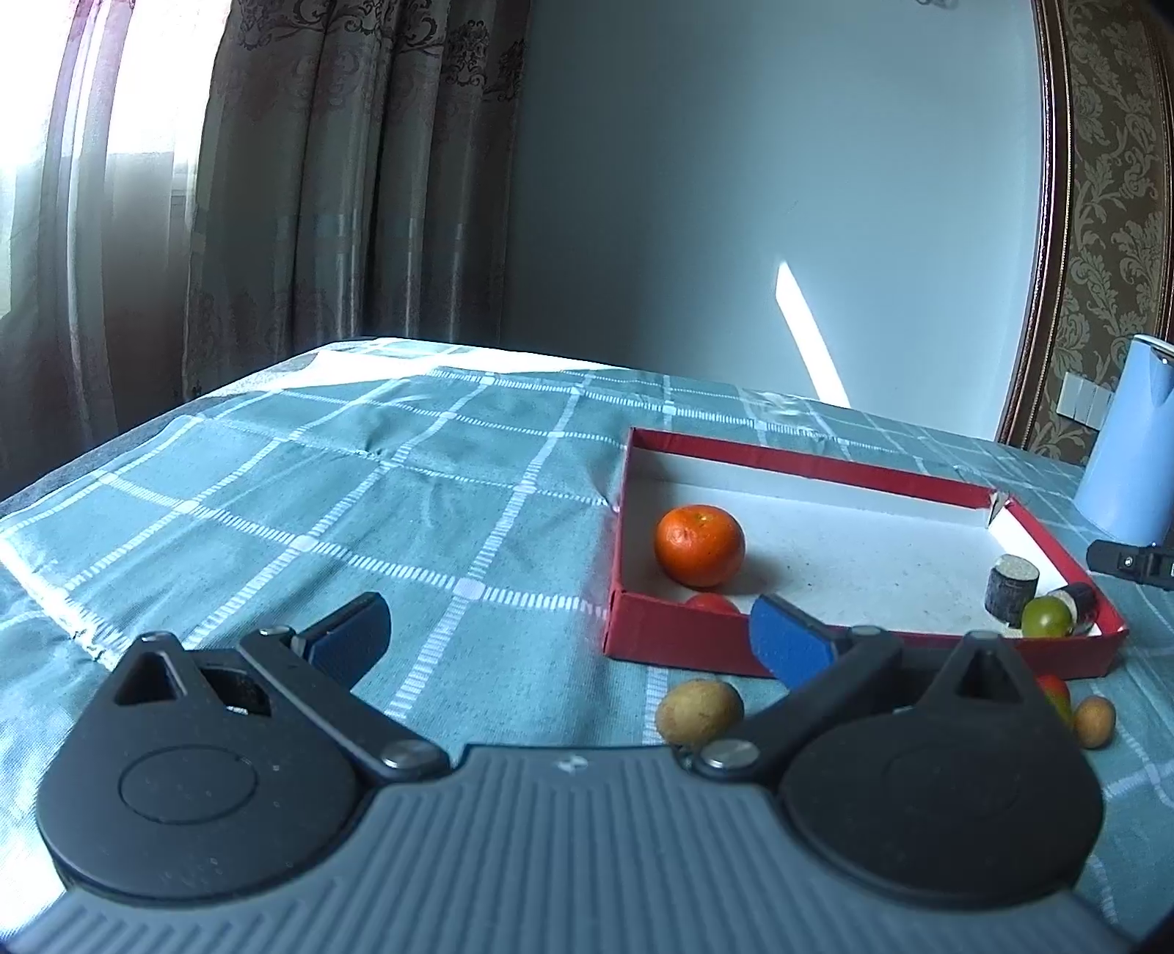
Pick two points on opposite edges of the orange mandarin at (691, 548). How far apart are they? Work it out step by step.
Actual span ≈ 4.4 cm
Edge pixels: (654, 548), (745, 548)
Apparent span = 745 - 654 = 91 px
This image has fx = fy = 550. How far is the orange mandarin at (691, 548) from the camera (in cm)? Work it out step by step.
Depth = focal length · actual span / apparent span = 550 · 4.4 / 91 = 26.6 cm
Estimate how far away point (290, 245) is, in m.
0.750
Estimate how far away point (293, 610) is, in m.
0.203
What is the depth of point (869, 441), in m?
0.531
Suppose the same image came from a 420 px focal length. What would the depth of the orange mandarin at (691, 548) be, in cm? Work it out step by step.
Depth = focal length · actual span / apparent span = 420 · 4.4 / 91 = 20.3 cm
